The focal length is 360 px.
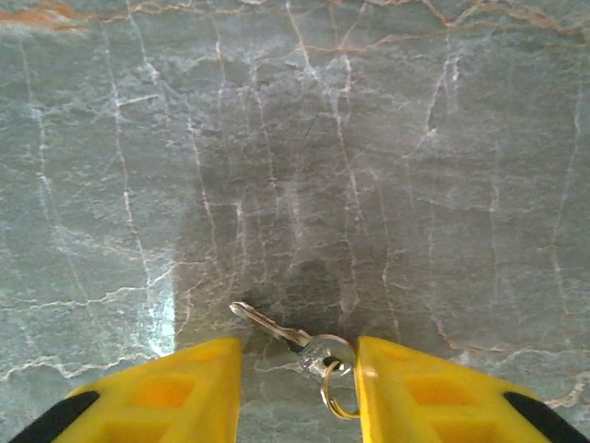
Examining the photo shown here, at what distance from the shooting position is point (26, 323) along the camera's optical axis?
0.091 m

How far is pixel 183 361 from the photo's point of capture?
76 millimetres

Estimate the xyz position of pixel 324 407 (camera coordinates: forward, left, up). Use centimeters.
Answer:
(9.6, -0.7, -5.1)

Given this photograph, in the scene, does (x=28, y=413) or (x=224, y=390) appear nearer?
(x=224, y=390)

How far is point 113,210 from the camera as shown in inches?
3.34

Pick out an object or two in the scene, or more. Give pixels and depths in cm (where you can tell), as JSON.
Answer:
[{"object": "thin silvery key", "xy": [287, 333], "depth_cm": 9.0}, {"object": "small ring", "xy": [336, 392]}]

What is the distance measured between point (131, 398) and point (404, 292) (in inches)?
2.48

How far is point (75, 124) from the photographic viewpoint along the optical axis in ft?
0.265

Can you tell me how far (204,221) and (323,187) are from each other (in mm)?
29

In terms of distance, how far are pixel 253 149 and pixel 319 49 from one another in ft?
0.085

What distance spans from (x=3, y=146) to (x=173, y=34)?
0.155 ft

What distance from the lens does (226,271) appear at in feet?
0.288

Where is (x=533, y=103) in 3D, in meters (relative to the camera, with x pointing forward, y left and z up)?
(0.080, -0.052, 0.026)

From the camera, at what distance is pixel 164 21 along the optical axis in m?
0.077

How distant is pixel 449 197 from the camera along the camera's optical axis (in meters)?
0.084

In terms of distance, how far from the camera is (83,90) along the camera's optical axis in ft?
0.260
